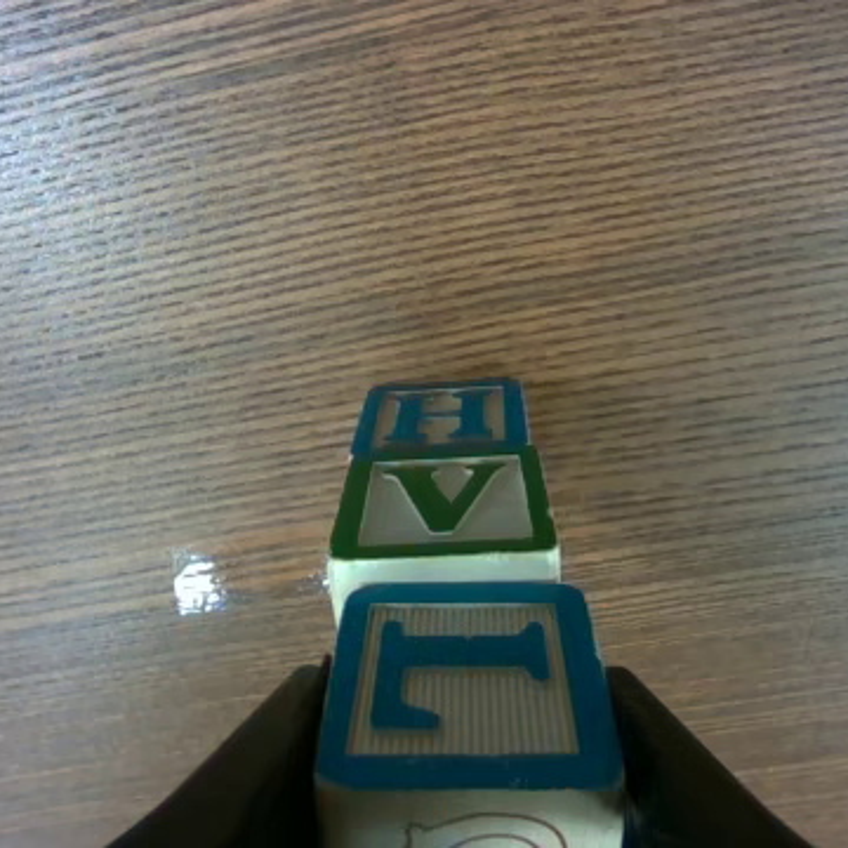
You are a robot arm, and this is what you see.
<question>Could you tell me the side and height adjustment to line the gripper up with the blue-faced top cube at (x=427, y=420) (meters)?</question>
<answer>0.007 m left and 0.016 m up to line up with the blue-faced top cube at (x=427, y=420).</answer>
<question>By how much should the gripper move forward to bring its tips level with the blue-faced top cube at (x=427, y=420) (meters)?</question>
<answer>The blue-faced top cube at (x=427, y=420): 0.050 m.</answer>
